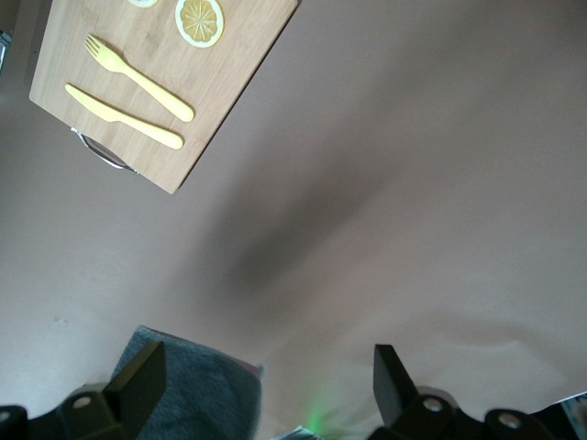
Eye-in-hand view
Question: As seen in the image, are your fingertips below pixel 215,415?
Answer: no

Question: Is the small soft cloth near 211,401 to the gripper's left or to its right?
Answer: left

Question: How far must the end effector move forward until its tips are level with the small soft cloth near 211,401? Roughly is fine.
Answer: 4 cm

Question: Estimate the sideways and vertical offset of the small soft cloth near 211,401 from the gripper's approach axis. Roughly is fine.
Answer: left by 4 cm; down by 5 cm

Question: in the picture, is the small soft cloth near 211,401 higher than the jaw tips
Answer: no

